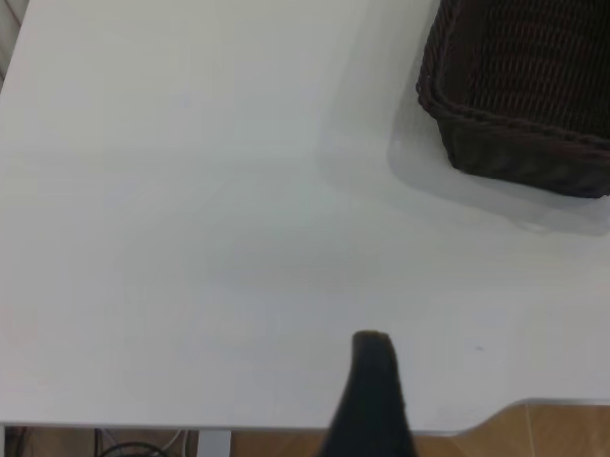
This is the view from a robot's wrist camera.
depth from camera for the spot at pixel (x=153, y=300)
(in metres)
About 0.499 m.

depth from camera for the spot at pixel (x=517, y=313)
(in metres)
About 0.493 m.

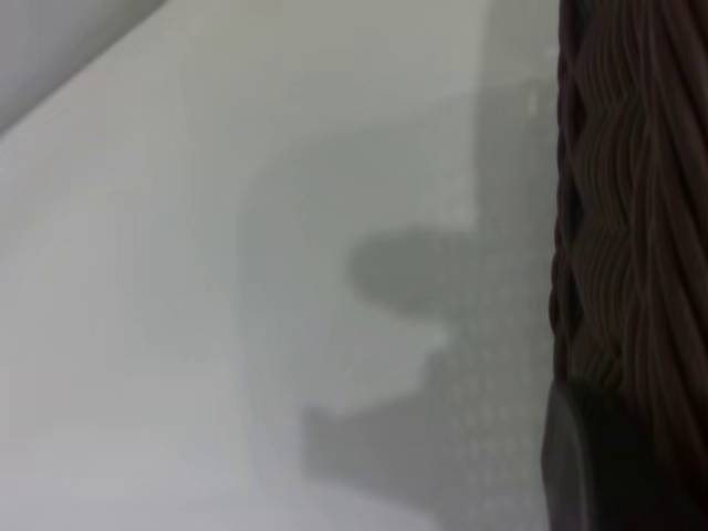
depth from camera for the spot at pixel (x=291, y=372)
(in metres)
About 0.275 m.

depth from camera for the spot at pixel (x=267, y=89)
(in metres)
About 0.288 m.

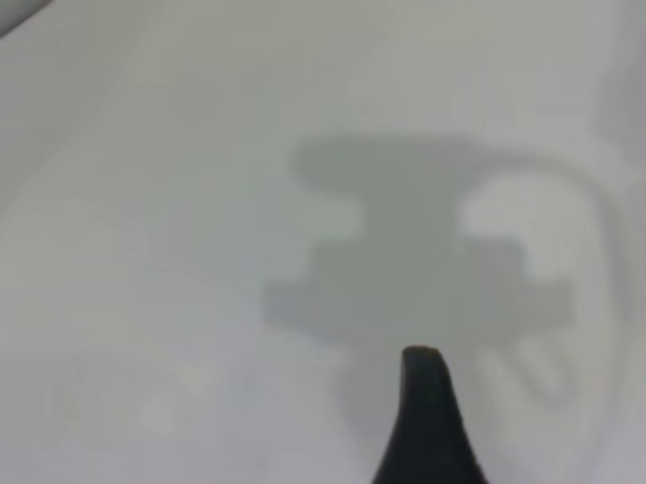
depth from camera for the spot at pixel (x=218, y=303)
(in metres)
About 0.358 m.

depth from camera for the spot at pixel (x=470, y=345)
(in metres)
About 0.338 m.

